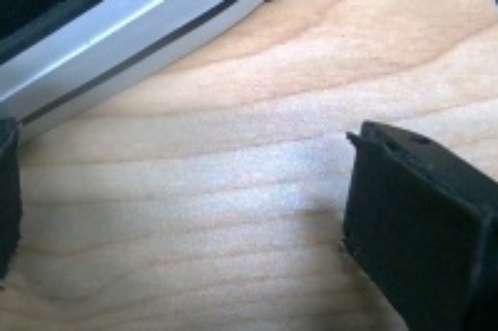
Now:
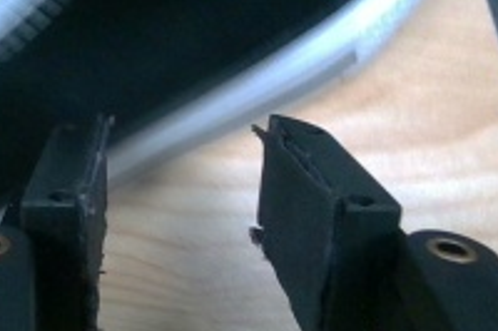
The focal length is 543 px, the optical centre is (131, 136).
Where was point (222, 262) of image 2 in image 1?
[113, 269]
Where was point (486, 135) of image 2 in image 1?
[461, 57]
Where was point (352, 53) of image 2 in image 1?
out of view
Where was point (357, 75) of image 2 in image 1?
out of view
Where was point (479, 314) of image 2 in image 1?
on the gripper
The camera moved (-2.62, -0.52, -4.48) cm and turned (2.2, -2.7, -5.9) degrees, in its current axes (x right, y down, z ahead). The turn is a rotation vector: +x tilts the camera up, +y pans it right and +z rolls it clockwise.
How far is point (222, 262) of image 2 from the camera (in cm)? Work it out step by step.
In image 1: (113, 269)
Lens distortion: small
Without the rotation = (113, 269) rotated by (-2.2, 2.7, 5.9) degrees = (124, 290)
Shift in x = 124 - 222 = -98 px
Pixels from centre = 124 - 131 = -7 px
Depth = (focal length * move right - pixels from centre * move ahead) / shift = (543 * (-2.62) - (-7) * (-4.48)) / (-98) = (-1422.66 - 31.36) / (-98) = -1454.02 / (-98) = 14.8 cm
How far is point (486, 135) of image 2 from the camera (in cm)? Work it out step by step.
In image 1: (461, 57)
Lens distortion: small
Without the rotation = (461, 57) rotated by (-2.2, 2.7, 5.9) degrees = (501, 113)
Shift in y = 113 - 135 = -22 px
Pixels from centre = 113 - 136 = -23 px
Depth = (focal length * move down - pixels from centre * move ahead) / shift = (543 * (-0.52) - (-23) * (-4.48)) / (-22) = (-282.36 - 103.04) / (-22) = -385.4 / (-22) = 17.5 cm
